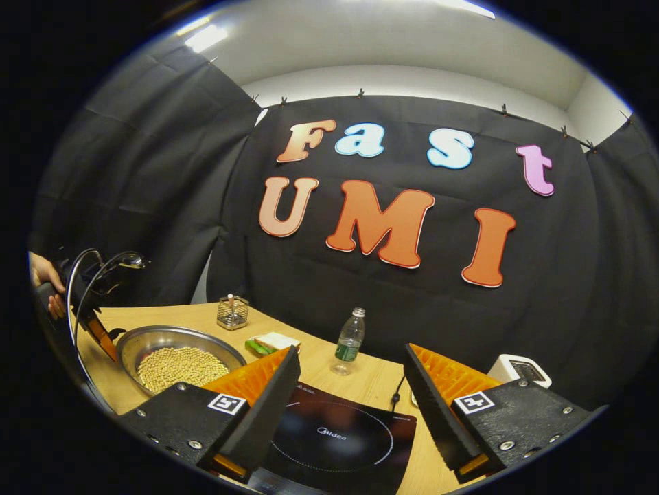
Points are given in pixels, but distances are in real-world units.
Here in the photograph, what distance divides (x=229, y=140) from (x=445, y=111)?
3.356ft

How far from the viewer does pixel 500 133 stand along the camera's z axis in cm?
53.3

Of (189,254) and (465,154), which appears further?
(189,254)

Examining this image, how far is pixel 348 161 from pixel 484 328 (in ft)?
2.74

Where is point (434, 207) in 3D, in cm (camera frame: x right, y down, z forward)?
(33.3, -14.8, 63.0)

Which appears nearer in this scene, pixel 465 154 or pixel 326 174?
pixel 465 154

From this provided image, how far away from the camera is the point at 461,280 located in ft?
1.92

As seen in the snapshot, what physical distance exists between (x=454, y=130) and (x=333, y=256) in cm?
70.8

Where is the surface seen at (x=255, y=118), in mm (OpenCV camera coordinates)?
(-456, -857, 1028)

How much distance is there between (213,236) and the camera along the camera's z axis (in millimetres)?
952

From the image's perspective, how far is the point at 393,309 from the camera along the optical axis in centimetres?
67.0

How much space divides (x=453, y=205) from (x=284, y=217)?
2.055ft

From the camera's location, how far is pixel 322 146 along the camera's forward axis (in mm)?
819

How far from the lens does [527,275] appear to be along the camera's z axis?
483 mm

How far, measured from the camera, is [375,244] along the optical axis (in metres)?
0.70

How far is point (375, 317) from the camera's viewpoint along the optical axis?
2.269 ft

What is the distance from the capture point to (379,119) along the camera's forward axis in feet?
2.40

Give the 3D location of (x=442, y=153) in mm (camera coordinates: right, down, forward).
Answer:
(382, -375, 621)

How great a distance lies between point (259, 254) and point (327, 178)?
45.7 centimetres

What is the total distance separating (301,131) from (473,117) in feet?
2.48

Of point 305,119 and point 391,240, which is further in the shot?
point 305,119
